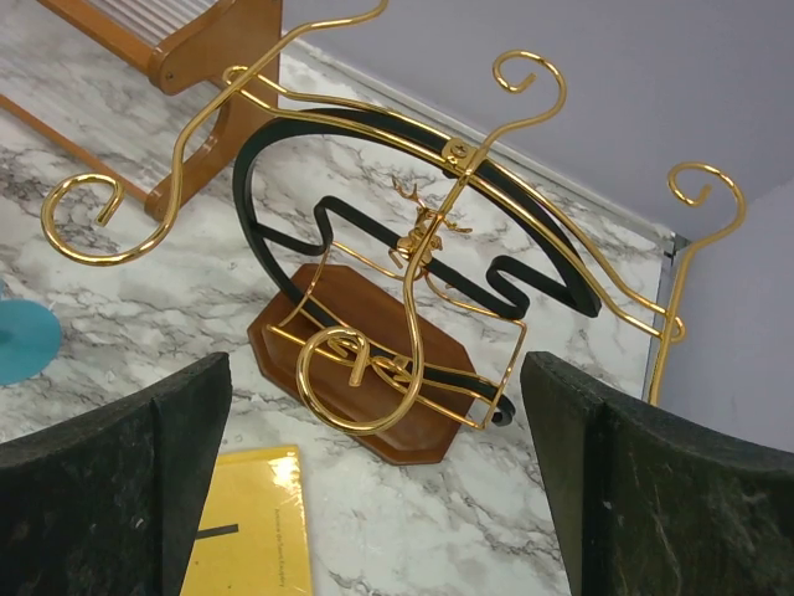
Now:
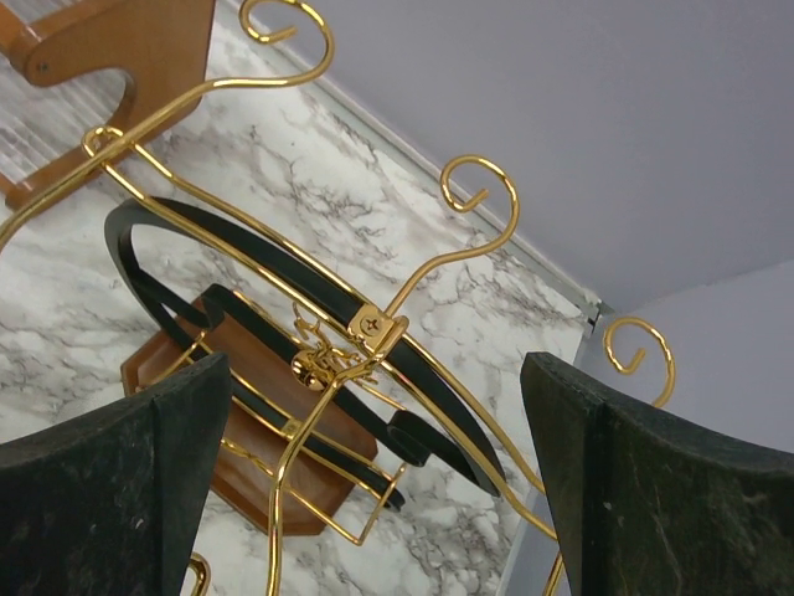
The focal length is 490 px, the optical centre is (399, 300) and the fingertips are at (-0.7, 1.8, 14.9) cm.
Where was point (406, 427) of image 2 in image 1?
[504, 270]
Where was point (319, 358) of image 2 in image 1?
[417, 227]
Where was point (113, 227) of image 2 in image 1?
[240, 169]
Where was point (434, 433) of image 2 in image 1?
[530, 271]
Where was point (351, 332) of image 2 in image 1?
[443, 157]
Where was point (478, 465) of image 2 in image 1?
[575, 271]
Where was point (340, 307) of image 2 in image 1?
[433, 143]
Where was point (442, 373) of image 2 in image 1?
[530, 192]
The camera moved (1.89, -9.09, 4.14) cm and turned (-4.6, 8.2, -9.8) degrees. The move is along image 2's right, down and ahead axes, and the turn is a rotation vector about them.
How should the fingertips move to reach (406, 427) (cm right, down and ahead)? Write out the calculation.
Same point in image 1: (504, 270)
Lens distortion: small
With the camera's turn undone = (504, 270) rotated by (4.6, -8.2, 9.8) degrees = (440, 244)
Shift in y = 244 - 427 = -183 px
Pixels from centre = 244 - 300 = -56 px
Depth = (focal length × move down - pixels from centre × move ahead) / shift = (490 × (-9.09) - (-56) × 4.14) / (-183) = (-4454.1 - (-231.84)) / (-183) = -4222.26 / (-183) = 23.1 cm
Right of the camera = (x - centre x) × depth / focal length = (406 - 399) × 23.1 / 490 = 0.3 cm
Down from the camera = (y - centre y) × depth / focal length = (427 - 300) × 23.1 / 490 = 6.0 cm
From the fingertips = (right, down, depth) - fingertips = (0.3, 6.0, 23.1) - (-0.7, 1.8, 14.9) = (1.0, 4.2, 8.2) cm
Between the fingers? no
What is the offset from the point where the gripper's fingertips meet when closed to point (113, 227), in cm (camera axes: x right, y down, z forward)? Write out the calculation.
Same point in image 1: (240, 169)
Lens distortion: small
With the camera's turn undone = (240, 169) rotated by (4.6, -8.2, 9.8) degrees = (184, 83)
Shift in y = 83 - 227 = -144 px
Pixels from centre = 83 - 300 = -217 px
Depth = (focal length × move down - pixels from centre × move ahead) / shift = (490 × (-9.09) - (-217) × 4.14) / (-144) = (-4454.1 - (-898.38)) / (-144) = -3555.72 / (-144) = 24.7 cm
Right of the camera ≈ -14.6 cm
Down from the camera ≈ -3.7 cm
From the fingertips = (right, down, depth) - fingertips = (-14.6, -3.7, 24.7) - (-0.7, 1.8, 14.9) = (-13.9, -5.5, 9.8) cm
Between the fingers? no
